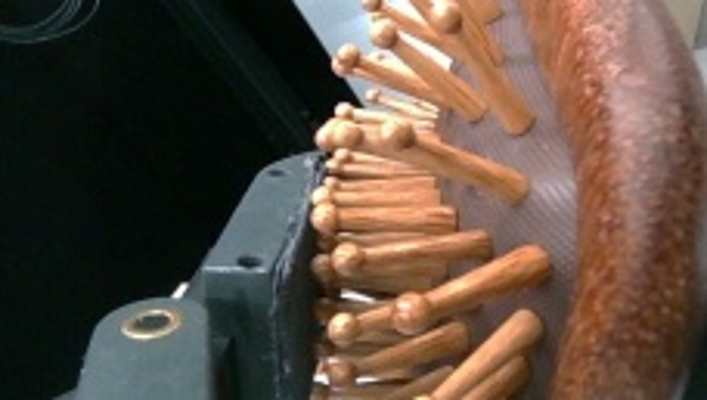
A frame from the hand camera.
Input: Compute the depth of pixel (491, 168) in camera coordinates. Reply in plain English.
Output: The depth is 9.1 cm.
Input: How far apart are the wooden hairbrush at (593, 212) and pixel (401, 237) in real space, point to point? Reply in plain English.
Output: ~3.9 cm
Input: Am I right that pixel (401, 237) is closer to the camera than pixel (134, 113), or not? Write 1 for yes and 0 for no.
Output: 1
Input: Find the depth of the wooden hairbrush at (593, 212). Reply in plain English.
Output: 7.0 cm, roughly.
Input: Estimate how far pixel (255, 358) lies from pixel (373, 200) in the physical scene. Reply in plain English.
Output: Approximately 3.6 cm.
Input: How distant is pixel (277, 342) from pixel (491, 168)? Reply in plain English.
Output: The distance is about 3.6 cm.
